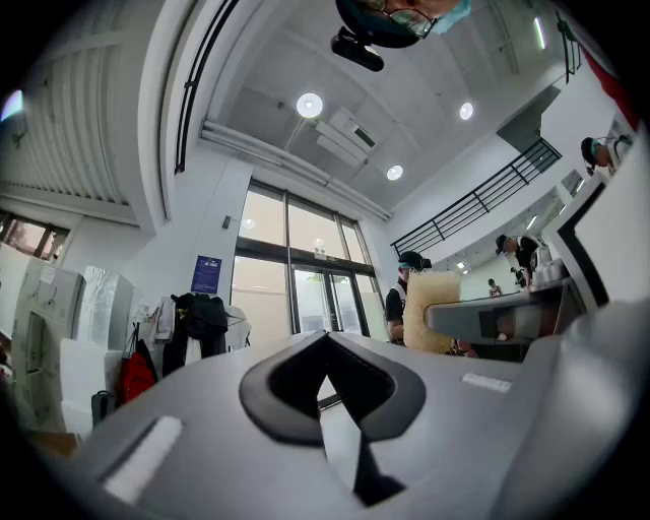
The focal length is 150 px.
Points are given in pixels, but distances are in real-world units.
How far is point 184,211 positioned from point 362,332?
3807 mm

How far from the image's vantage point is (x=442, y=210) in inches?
157.25

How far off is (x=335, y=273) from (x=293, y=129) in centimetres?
361.7

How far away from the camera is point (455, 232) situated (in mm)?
3646

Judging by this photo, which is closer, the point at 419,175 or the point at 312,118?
the point at 312,118

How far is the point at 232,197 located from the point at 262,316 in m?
1.983

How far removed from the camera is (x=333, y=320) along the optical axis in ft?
8.894

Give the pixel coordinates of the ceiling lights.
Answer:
[310, 105]

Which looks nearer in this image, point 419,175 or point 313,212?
point 313,212

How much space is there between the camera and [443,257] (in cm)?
383.2

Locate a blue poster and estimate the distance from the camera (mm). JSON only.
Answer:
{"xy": [205, 275], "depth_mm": 1527}

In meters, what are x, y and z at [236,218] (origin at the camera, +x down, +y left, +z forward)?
(-0.592, 1.335, 2.130)

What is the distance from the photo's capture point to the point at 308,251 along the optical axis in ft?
10.182

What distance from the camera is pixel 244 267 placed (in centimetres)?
224.6

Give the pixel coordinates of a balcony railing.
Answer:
(488,198)

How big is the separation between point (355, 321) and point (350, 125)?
14.960ft

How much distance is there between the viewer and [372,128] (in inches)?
140.61

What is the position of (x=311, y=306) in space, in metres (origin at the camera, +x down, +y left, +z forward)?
(0.869, 0.206, 2.622)

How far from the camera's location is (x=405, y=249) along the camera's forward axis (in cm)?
487.9

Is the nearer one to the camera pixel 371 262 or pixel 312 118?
pixel 312 118
